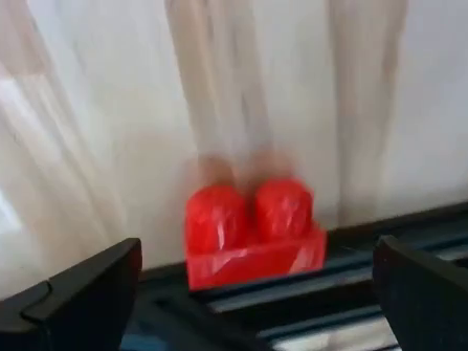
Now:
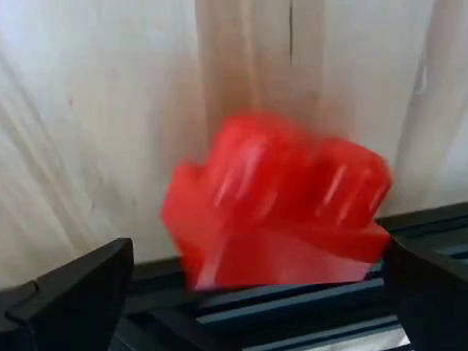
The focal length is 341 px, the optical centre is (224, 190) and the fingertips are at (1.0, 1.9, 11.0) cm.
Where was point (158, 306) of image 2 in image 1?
[176, 294]
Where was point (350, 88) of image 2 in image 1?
[292, 141]
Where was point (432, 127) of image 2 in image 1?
[361, 158]
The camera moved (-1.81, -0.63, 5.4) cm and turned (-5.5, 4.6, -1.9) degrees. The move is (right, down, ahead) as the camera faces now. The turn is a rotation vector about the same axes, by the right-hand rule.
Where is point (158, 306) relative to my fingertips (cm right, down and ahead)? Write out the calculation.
Match in image 1: (176, 294)
Lens distortion: small
Without the rotation = (176, 294) rotated by (5.5, -4.6, 1.9) degrees = (146, 258)
Shift in y = 258 - 306 = -48 px
Pixels from centre = 258 - 190 = 68 px
Depth = (focal length × move down - pixels from centre × move ahead) / shift = (341 × (-0.63) - 68 × 5.4) / (-48) = (-214.83 - 367.2) / (-48) = -582.03 / (-48) = 12.1 cm
Right of the camera = (x - centre x) × depth / focal length = (158 - 224) × 12.1 / 341 = -2.3 cm
Down from the camera = (y - centre y) × depth / focal length = (306 - 190) × 12.1 / 341 = 4.1 cm
Offset = (right, down, depth) - fingertips = (-2.3, 4.1, 12.1) - (1.0, 1.9, 11.0) = (-3.3, 2.2, 1.1) cm
Is that point where the fingertips would close? no
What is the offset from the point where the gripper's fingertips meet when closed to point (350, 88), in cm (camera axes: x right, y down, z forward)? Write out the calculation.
Match in image 1: (292, 141)
Lens distortion: small
Without the rotation = (292, 141) rotated by (5.5, -4.6, 1.9) degrees = (267, 110)
Shift in x = 267 - 350 = -83 px
Pixels from centre = 267 - 224 = 43 px
Depth = (focal length × move right - pixels from centre × move ahead) / shift = (341 × (-1.81) - 43 × 5.4) / (-83) = (-617.21 - 232.2) / (-83) = -849.41 / (-83) = 10.2 cm
Right of the camera = (x - centre x) × depth / focal length = (350 - 224) × 10.2 / 341 = 3.8 cm
Down from the camera = (y - centre y) × depth / focal length = (88 - 190) × 10.2 / 341 = -3.1 cm
Offset = (right, down, depth) - fingertips = (3.8, -3.1, 10.2) - (1.0, 1.9, 11.0) = (2.8, -5.0, -0.8) cm
Is that point where the fingertips would close? no
